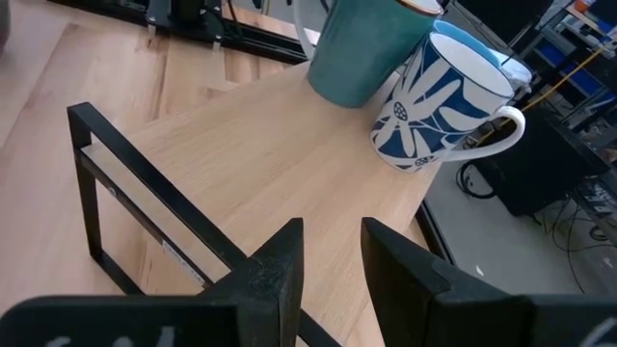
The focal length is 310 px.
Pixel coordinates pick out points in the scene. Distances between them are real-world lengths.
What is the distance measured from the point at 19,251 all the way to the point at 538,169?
8.025ft

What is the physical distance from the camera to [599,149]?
2011 mm

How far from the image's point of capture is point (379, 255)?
8.6 cm

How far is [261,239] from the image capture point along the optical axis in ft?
0.636

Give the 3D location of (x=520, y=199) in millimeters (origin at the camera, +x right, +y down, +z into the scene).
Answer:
(1452, 159, 2099)

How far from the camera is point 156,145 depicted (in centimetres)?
20.8

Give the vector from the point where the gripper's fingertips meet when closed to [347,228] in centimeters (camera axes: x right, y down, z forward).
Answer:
(1.9, 2.0, 11.9)

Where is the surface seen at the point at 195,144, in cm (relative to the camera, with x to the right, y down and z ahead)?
(-7.9, -2.2, 22.2)

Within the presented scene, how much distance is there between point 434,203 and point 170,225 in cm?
192.3

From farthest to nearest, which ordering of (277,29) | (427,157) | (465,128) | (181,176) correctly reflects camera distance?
(277,29), (427,157), (465,128), (181,176)

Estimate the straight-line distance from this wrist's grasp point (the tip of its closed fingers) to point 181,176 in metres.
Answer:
0.129

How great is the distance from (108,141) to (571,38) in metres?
3.207

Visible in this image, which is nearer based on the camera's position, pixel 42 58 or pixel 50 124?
pixel 50 124

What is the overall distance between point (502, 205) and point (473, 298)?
2525 mm

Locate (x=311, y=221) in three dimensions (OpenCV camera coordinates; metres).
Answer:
(0.004, 0.032, 0.219)

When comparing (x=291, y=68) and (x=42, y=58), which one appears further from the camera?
(x=42, y=58)

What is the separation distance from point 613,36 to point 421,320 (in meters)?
2.974

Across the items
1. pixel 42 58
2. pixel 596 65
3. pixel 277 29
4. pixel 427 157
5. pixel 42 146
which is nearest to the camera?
pixel 427 157

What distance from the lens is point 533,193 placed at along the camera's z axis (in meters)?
2.040

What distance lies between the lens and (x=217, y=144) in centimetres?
23.0

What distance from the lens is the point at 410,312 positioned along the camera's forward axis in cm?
6.8

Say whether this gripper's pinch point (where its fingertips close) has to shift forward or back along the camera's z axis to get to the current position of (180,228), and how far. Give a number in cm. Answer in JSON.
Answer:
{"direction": "forward", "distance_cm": 6.8}

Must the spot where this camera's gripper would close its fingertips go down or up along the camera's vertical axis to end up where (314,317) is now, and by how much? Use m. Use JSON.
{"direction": "down", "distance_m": 0.062}

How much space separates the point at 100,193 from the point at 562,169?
2.390 m

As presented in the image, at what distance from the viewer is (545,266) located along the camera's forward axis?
1939mm

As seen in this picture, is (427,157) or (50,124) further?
(50,124)

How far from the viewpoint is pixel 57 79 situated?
1.271 ft
